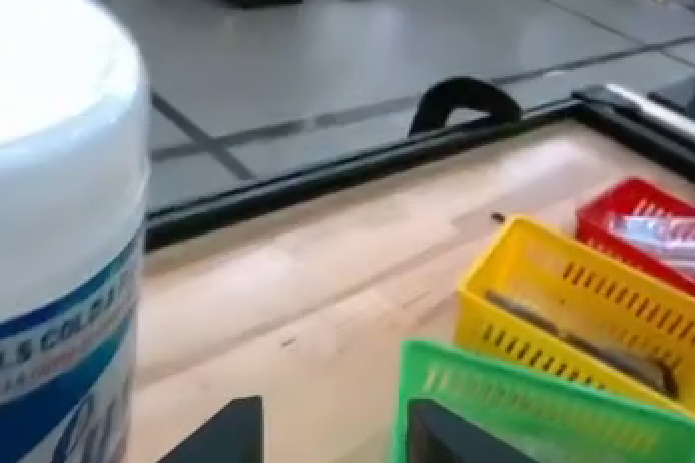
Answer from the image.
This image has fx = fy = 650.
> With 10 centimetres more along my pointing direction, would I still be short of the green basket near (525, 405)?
Yep.
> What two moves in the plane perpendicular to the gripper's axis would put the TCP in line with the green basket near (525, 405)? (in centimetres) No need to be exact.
Right 11 centimetres; down 9 centimetres.
